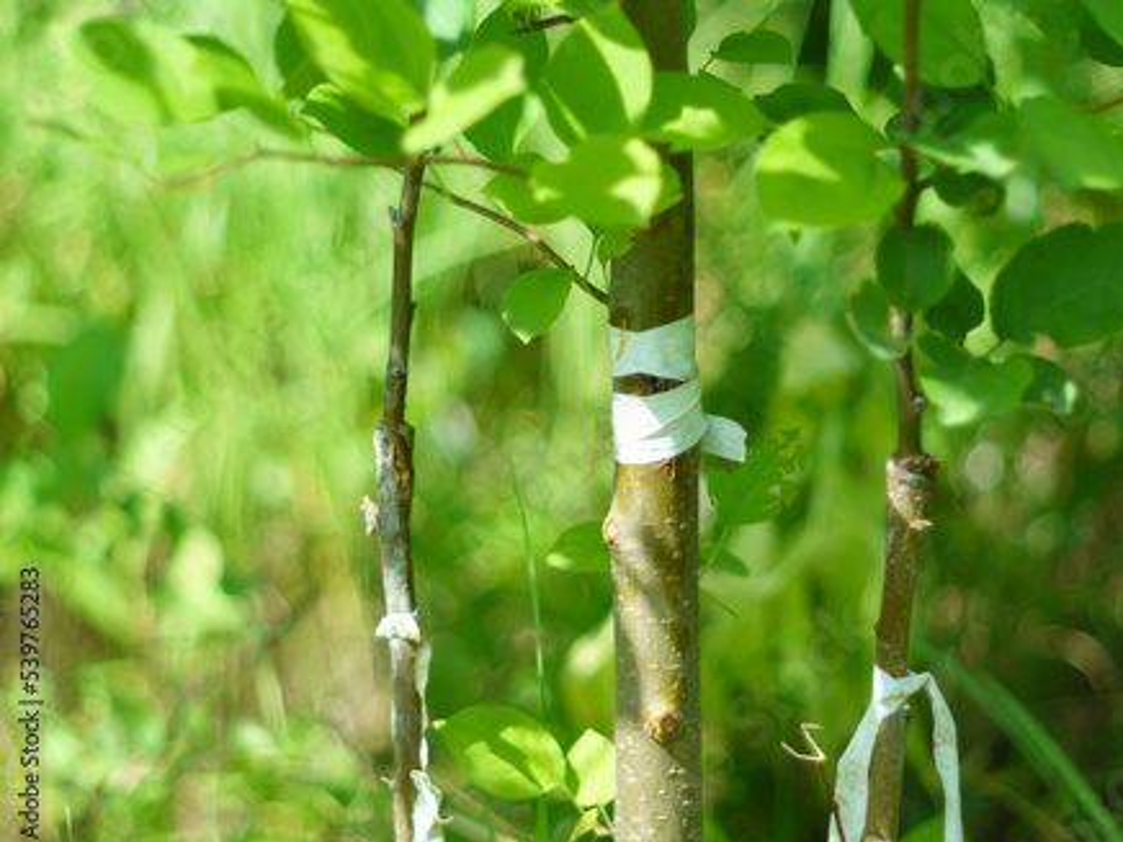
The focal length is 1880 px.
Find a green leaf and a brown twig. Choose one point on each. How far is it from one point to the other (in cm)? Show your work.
Green leaf: pixel (1077, 284), depth ~ 66.8 cm
Brown twig: pixel (524, 235), depth ~ 74.3 cm
Difference across the image ~ 20.3 cm
Depth difference = 74.3 - 66.8 = 7.5 cm
Total distance = sqrt(difference across the image**2 + depth difference**2) = sqrt(20.3**2 + 7.5**2) = 21.6 cm
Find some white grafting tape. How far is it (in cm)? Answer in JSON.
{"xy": [668, 408], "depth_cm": 74.4}
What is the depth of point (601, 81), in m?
0.630
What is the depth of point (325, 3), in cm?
60.4
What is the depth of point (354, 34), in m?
0.607
